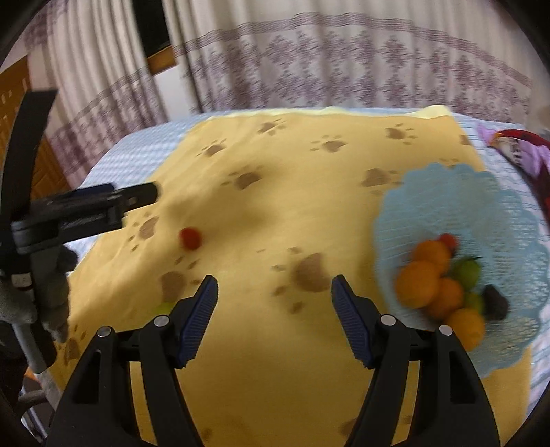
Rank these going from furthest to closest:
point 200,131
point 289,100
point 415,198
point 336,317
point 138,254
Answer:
1. point 289,100
2. point 200,131
3. point 138,254
4. point 415,198
5. point 336,317

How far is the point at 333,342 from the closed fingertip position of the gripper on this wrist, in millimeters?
77

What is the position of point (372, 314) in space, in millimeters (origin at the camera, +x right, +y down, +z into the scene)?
(43, 38, 78)

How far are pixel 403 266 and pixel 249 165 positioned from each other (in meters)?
0.276

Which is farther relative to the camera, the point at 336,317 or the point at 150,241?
the point at 150,241

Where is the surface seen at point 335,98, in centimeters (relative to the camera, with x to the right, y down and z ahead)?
(24.2, -49.0, 68.4)

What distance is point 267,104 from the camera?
0.738m

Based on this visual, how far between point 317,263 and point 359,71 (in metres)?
0.705

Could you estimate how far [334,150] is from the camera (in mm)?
328

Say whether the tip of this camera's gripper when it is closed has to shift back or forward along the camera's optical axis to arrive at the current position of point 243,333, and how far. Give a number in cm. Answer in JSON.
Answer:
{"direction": "forward", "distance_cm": 3.9}

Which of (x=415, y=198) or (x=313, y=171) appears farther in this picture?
(x=313, y=171)

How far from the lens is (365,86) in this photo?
57.5 cm

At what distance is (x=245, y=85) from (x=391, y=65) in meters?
0.600

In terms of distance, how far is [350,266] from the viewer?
7.44 inches

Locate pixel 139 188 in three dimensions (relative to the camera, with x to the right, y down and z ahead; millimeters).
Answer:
(-105, -29, 142)

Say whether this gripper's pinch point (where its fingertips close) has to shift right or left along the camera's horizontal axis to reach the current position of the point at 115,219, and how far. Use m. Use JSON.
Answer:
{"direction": "left", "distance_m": 0.093}

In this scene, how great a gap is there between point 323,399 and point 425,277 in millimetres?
119

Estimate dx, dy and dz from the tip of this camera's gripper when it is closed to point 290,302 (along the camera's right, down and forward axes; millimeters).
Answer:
(15, 32, 52)

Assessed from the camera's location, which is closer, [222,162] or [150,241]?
[150,241]

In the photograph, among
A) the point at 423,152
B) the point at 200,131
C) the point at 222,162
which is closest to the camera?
the point at 423,152

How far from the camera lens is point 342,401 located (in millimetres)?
110

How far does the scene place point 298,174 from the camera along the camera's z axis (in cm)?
30.3

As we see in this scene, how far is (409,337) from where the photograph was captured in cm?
6.0

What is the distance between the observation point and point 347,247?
20.4cm

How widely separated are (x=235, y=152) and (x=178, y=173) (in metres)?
0.118

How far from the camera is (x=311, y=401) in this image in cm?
11.6

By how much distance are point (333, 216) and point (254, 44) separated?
0.714 m
